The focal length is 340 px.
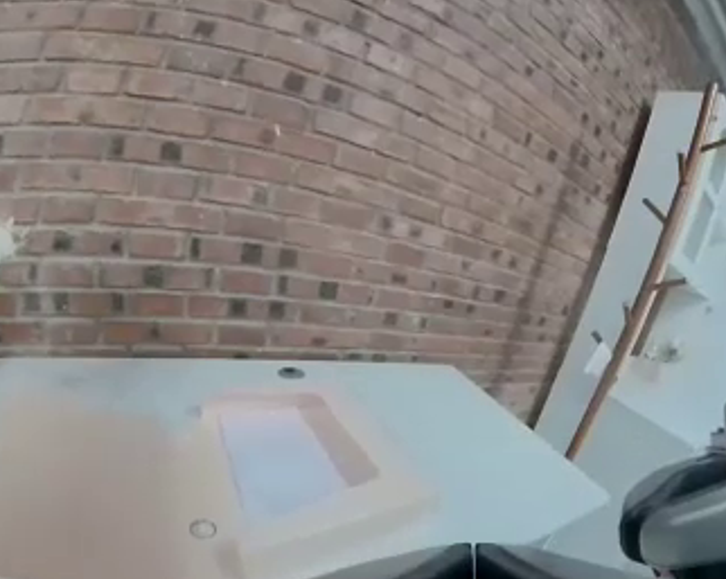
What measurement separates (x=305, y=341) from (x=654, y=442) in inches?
42.76

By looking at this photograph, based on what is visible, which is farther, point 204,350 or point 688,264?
point 688,264

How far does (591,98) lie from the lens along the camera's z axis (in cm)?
93.1

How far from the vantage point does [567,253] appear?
42.29 inches

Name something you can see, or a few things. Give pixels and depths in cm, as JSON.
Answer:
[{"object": "paper", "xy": [280, 458], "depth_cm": 46.4}]

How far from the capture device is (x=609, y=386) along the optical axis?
705mm

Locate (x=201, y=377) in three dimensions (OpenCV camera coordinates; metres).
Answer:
(-0.325, 0.158, 0.670)

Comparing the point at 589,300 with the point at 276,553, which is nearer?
the point at 276,553

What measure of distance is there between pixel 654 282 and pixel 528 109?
1.958 feet

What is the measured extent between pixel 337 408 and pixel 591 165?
1135mm

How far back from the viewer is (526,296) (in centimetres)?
105.7

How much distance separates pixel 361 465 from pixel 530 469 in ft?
1.068

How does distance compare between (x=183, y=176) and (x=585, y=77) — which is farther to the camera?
(x=585, y=77)

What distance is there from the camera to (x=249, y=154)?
2.320 ft

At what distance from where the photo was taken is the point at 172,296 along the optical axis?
0.715 m

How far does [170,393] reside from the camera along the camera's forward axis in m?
0.596

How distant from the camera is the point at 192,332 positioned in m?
0.745

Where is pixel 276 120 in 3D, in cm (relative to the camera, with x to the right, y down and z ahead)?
(-18.2, -33.9, 70.6)
